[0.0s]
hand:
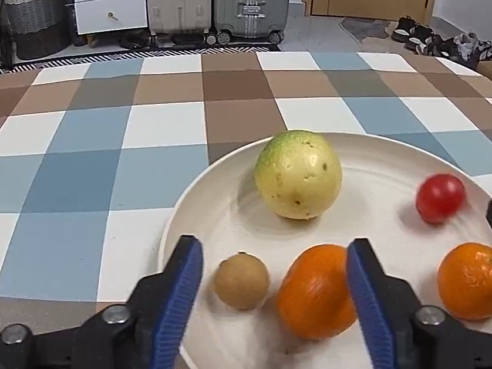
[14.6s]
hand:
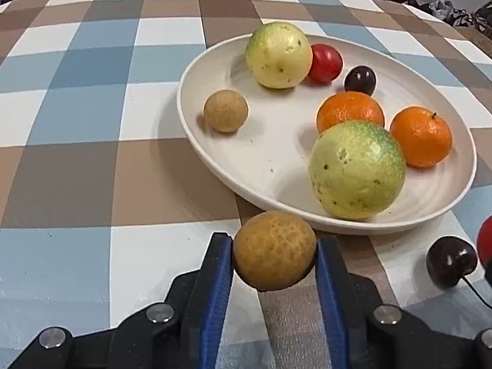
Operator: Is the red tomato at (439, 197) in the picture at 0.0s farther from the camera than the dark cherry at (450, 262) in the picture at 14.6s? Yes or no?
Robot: yes
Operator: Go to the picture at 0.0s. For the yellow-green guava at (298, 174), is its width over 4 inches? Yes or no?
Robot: no
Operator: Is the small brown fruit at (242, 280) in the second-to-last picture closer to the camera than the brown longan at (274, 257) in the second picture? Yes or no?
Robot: no
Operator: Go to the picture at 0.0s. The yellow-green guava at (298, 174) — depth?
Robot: 8.3 inches
